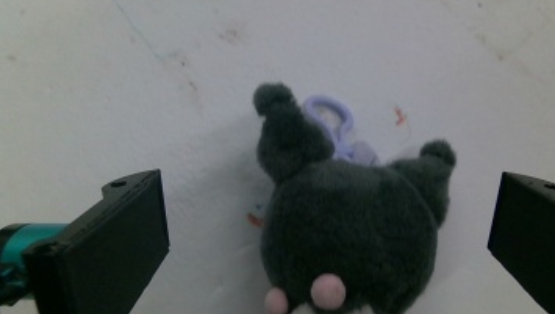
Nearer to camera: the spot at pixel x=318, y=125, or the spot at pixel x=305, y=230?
Of the spot at pixel x=318, y=125 and the spot at pixel x=305, y=230, the one in front from the camera's view is the spot at pixel x=305, y=230.

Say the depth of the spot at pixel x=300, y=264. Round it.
Along the camera's viewing axis, the spot at pixel x=300, y=264 is 11 cm out.

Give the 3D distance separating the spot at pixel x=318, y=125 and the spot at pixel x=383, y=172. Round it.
The straight-line distance between the spot at pixel x=318, y=125 and the spot at pixel x=383, y=172 is 3 cm.

